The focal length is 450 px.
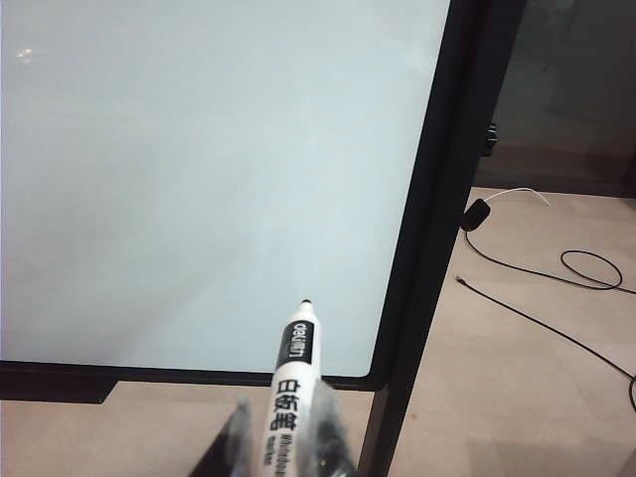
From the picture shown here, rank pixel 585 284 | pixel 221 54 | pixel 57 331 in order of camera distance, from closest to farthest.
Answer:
pixel 221 54, pixel 57 331, pixel 585 284

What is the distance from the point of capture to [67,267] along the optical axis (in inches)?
12.58

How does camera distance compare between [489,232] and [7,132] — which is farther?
[489,232]

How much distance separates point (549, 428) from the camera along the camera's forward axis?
1.175m

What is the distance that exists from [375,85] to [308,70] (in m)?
0.040

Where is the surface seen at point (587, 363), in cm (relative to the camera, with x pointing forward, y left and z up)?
(140.4, -81.7, -39.0)

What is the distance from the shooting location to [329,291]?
342mm

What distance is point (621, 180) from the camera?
2.526 m

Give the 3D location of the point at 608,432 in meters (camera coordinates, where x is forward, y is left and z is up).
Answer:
(1.182, -0.745, -0.512)

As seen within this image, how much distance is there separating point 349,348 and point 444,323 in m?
1.194

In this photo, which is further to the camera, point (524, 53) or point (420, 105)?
point (524, 53)

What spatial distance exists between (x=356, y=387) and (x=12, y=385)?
0.277 meters

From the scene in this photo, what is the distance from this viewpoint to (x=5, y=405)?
1.108 meters

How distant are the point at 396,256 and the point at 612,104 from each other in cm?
250.7

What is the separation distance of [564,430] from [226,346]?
115.2 centimetres

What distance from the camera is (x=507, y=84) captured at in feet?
7.188

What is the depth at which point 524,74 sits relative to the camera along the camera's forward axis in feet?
7.125

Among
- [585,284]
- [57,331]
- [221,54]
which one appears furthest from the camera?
[585,284]

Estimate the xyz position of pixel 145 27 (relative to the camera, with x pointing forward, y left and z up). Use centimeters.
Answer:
(24.8, 9.7, 11.5)

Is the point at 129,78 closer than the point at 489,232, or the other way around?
the point at 129,78

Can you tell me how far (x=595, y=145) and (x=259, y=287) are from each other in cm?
260.0

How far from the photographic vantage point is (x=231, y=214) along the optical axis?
1.005ft

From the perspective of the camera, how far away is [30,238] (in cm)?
30.7
